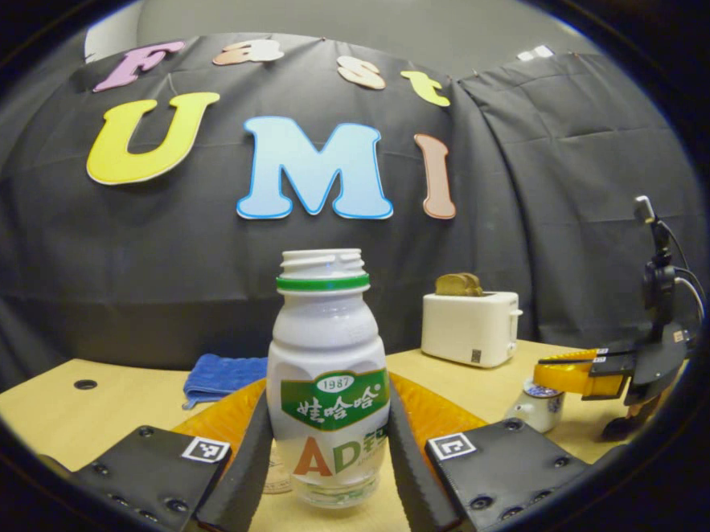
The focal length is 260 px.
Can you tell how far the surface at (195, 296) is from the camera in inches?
17.9 inches

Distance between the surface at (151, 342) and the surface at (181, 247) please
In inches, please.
10.0 inches

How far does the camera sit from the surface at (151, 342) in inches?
15.9 inches

